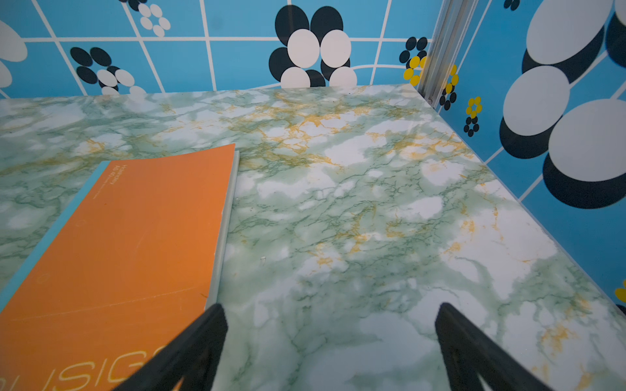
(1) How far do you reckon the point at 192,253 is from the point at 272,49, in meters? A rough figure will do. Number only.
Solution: 0.34
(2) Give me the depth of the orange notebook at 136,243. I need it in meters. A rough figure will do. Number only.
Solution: 0.18
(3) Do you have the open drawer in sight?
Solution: no
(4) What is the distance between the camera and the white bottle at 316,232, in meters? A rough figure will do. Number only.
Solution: white bottle not found
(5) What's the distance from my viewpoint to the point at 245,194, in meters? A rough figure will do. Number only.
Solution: 0.23
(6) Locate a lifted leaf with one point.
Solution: lifted leaf not visible
